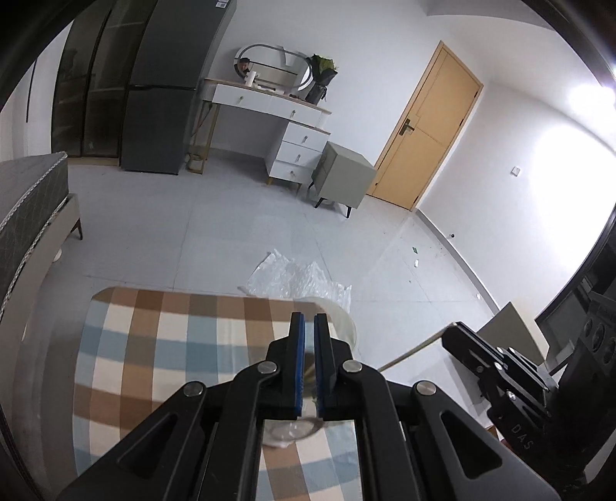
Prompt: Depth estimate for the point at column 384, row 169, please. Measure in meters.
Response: 2.45 metres.

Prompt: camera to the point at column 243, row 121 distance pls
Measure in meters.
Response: 1.77 metres.

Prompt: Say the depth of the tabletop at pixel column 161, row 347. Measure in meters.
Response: 0.37 metres.

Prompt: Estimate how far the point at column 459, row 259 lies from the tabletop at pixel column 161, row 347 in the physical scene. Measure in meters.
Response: 2.85 metres.

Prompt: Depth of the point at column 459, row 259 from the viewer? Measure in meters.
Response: 2.35 metres.

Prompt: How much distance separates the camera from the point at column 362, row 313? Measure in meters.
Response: 1.17 metres.

